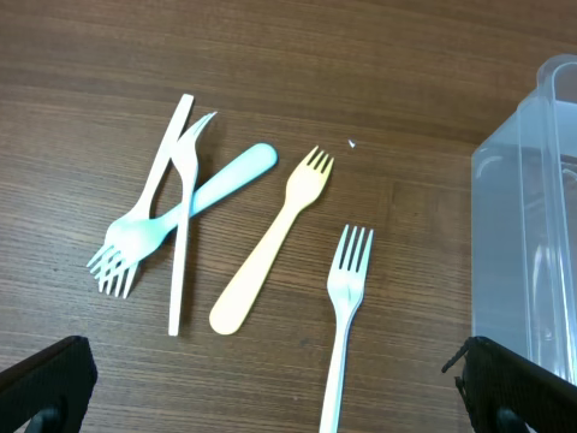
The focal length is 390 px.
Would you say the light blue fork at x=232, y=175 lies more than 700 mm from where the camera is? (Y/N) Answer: N
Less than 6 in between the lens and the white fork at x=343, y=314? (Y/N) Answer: N
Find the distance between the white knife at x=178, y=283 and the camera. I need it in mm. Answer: About 264 mm from the camera.
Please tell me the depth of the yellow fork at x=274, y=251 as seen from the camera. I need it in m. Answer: Close to 0.283 m.
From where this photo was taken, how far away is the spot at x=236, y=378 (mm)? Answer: 254 mm from the camera.
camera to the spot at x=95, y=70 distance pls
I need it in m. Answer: Looks like 0.320 m.
